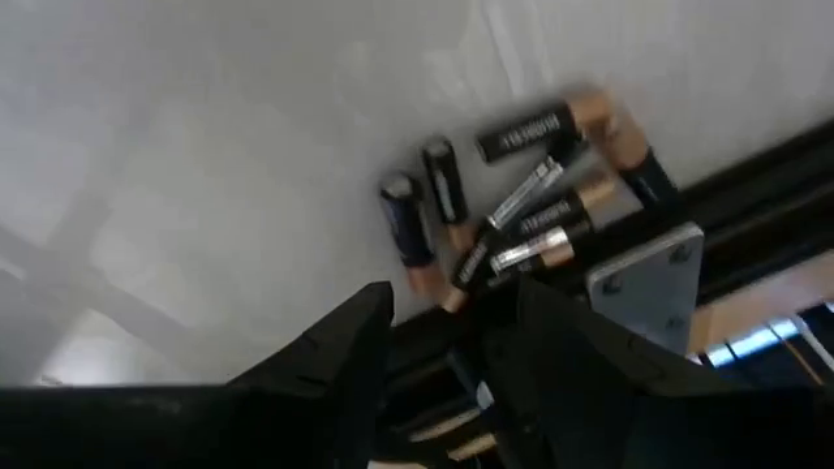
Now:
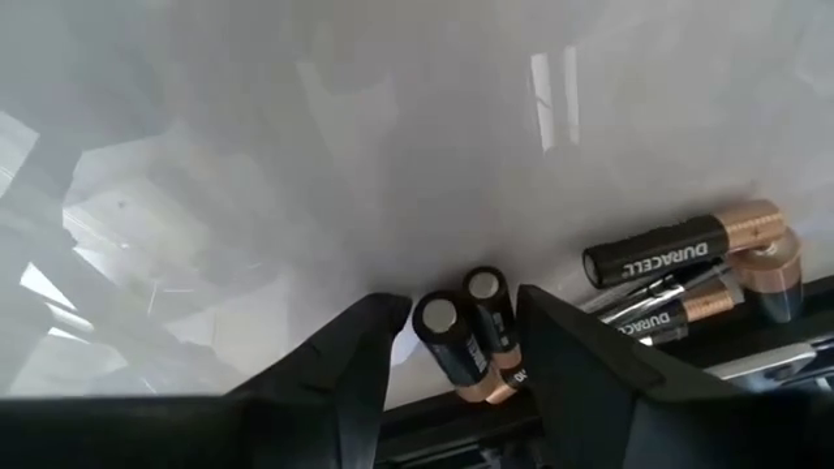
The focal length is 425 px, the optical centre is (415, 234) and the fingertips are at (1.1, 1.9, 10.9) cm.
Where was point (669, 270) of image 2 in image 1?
[544, 149]
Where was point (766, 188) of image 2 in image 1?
[605, 76]
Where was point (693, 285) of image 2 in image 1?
[576, 171]
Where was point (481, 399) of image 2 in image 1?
[440, 303]
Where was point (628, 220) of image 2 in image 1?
[505, 108]
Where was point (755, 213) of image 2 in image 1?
[596, 98]
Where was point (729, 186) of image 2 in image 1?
[579, 74]
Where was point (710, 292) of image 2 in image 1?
[595, 178]
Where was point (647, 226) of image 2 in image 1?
[521, 113]
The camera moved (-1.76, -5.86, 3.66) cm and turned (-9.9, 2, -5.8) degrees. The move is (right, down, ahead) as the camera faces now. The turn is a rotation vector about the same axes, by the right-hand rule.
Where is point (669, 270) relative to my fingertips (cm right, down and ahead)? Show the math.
In image 1: (544, 149)
Lens distortion: small
With the camera's turn undone = (544, 149) rotated by (9.9, -2, 5.8) degrees = (546, 84)
Disparity in y = 84 - 270 = -186 px
Pixels from centre = 84 - 234 = -150 px
Depth = (focal length · move down - pixels from centre · move ahead) / disparity = (425 · (-5.86) - (-150) · 3.66) / (-186) = (-2490.5 - (-549)) / (-186) = -1941.5 / (-186) = 10.4 cm
Right of the camera = (x - centre x) · depth / focal length = (669 - 415) · 10.4 / 425 = 6.2 cm
Down from the camera = (y - centre y) · depth / focal length = (270 - 234) · 10.4 / 425 = 0.9 cm
Offset = (right, down, depth) - fingertips = (6.2, 0.9, 10.4) - (1.1, 1.9, 10.9) = (5.1, -1.0, -0.5) cm
Would closing now pinch that exact spot? no
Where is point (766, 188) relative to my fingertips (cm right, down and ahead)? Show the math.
In image 1: (605, 76)
Lens distortion: small
With the camera's turn undone = (605, 76) rotated by (9.9, -2, 5.8) degrees = (621, 11)
Disparity in y = 11 - 188 = -177 px
Pixels from centre = 11 - 234 = -223 px
Depth = (focal length · move down - pixels from centre · move ahead) / disparity = (425 · (-5.86) - (-223) · 3.66) / (-177) = (-2490.5 - (-816.18)) / (-177) = -1674.32 / (-177) = 9.5 cm
Right of the camera = (x - centre x) · depth / focal length = (766 - 415) · 9.5 / 425 = 7.8 cm
Down from the camera = (y - centre y) · depth / focal length = (188 - 234) · 9.5 / 425 = -1.0 cm
Offset = (right, down, depth) - fingertips = (7.8, -1.0, 9.5) - (1.1, 1.9, 10.9) = (6.7, -2.9, -1.4) cm
Would closing now pinch that exact spot? no
